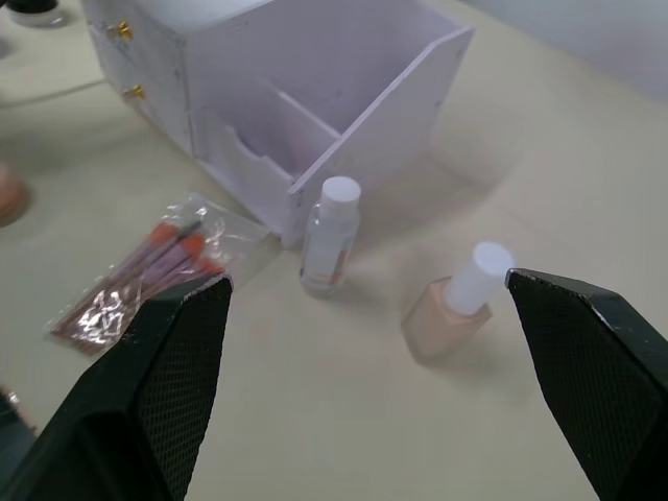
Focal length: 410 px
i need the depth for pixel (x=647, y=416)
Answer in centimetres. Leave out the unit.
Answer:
5.8
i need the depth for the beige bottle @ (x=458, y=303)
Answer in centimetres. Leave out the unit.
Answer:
24.2
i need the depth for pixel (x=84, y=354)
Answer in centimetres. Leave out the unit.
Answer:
25.6
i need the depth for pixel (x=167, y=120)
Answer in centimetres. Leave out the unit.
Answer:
35.6
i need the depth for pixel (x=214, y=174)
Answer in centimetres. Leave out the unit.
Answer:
34.8
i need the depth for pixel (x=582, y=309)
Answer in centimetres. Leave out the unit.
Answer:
7.2
